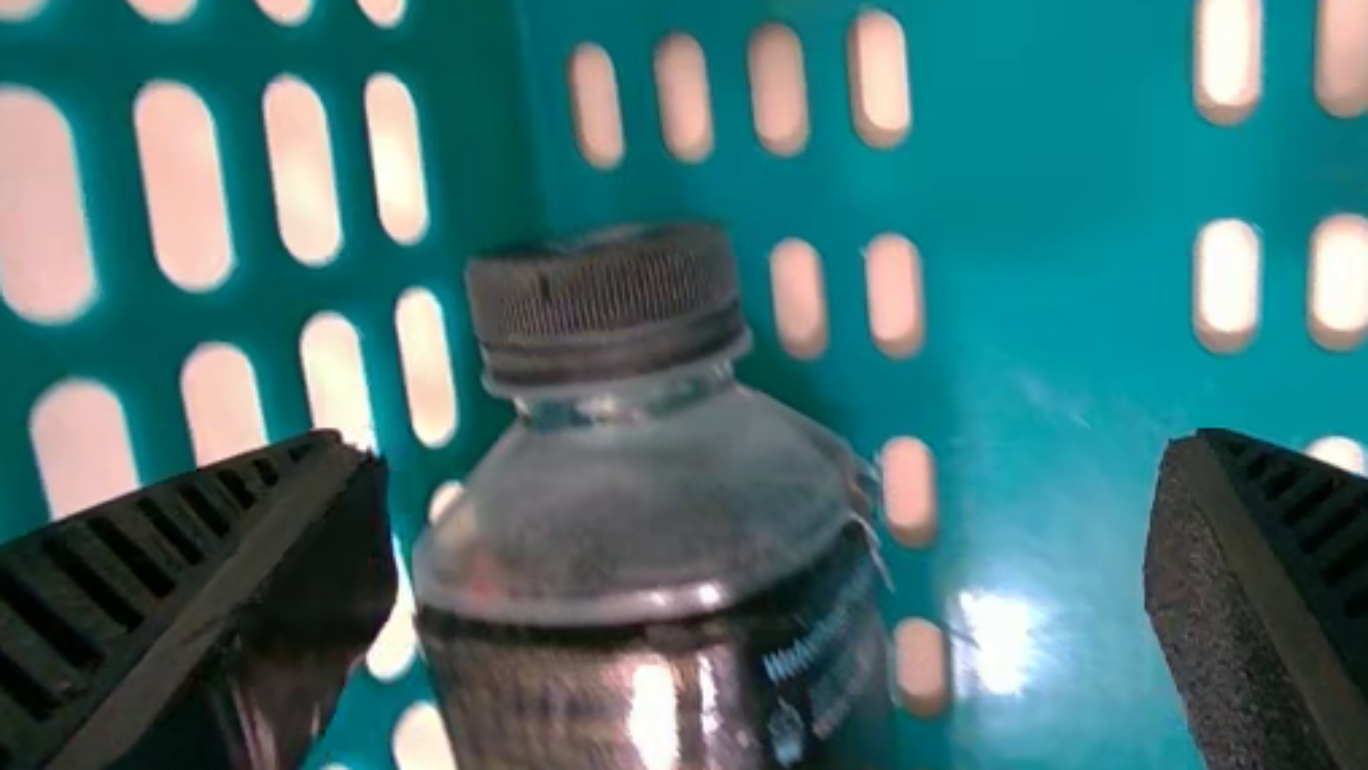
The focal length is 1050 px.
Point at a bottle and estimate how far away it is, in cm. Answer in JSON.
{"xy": [647, 580], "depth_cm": 14.1}
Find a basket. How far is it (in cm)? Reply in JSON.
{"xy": [1091, 162], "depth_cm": 17.3}
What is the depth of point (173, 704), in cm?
7.5
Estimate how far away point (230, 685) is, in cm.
8.2
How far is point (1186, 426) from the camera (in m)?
0.18
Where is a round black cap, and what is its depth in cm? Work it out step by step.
Location: (618, 302)
Edge pixels: (475, 332), (736, 280)
Size in the image = √((736 - 475)² + (332 - 280)²) = 266 px
True size ≈ 3.9 cm
Distance from the camera = focal length × true size / size in the image = 1050 × 3.9 / 266 = 15.4 cm
